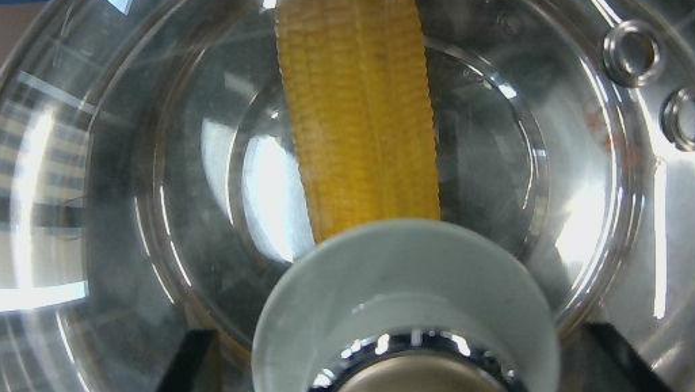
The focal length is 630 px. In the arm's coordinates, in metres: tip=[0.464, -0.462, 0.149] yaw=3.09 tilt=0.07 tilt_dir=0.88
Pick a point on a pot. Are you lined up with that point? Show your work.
Pot: at (153, 220)
Spot straight below the gripper: (387, 182)
Gap right in the picture ~ -0.088 m
Gap up in the picture ~ 0.007 m (measured in the arm's xy plane; from this camera angle, the point appears below the landing spot)
Picture right, in the arm's axes = (cos(yaw), sin(yaw)) = (cos(3.09), sin(3.09)) = (-0.999, 0.052)
Picture up, in the arm's axes = (-sin(yaw), cos(yaw)) = (-0.052, -0.999)
Move = gap right * picture right + gap up * picture up = -0.088 * (-0.999, 0.052) + 0.007 * (-0.052, -0.999) = (0.088, -0.012) m
Goal = tip + move = (0.464, -0.462) + (0.088, -0.012) = (0.552, -0.474) m
Distance to move = sqrt(0.088**2 + (-0.012)**2) = 0.089 m
Lined up (within 0.02 m)? 0.089 >= 0.02, so no
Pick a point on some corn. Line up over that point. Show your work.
Corn: at (350, 40)
Spot straight below the gripper: (387, 182)
Gap right in the picture ~ -0.013 m
Gap up in the picture ~ 0.074 m
Picture right, in the arm's axes = (cos(yaw), sin(yaw)) = (cos(3.09), sin(3.09)) = (-0.999, 0.052)
Picture up, in the arm's axes = (-sin(yaw), cos(yaw)) = (-0.052, -0.999)
Move = gap right * picture right + gap up * picture up = -0.013 * (-0.999, 0.052) + 0.074 * (-0.052, -0.999) = (0.009, -0.075) m
Goal = tip + move = (0.464, -0.462) + (0.009, -0.075) = (0.473, -0.537) m
Distance to move = sqrt(0.009**2 + (-0.075)**2) = 0.076 m
Lined up to begin with (within 0.02 m)? 0.076 >= 0.02, so no
